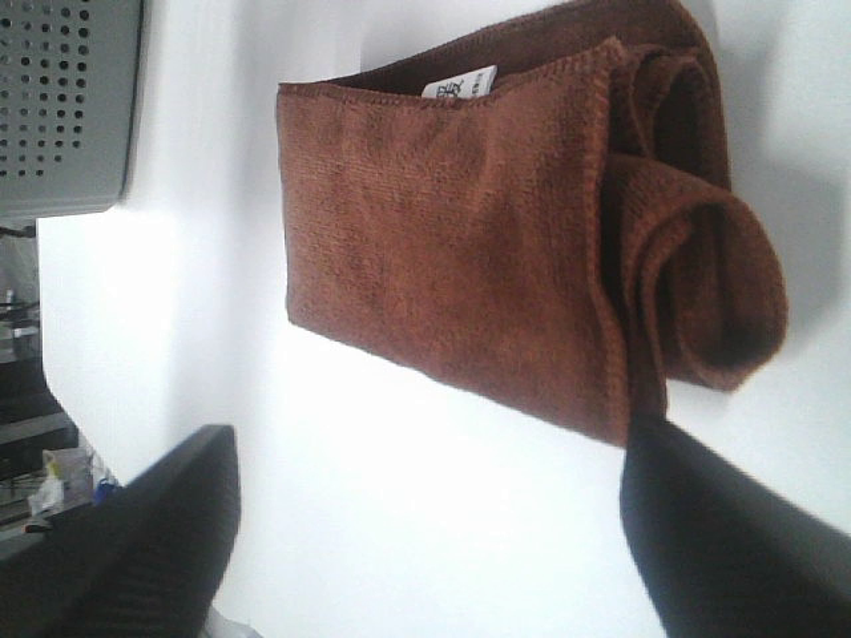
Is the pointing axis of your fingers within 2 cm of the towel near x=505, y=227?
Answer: nope
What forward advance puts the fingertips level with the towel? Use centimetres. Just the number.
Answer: 6.5
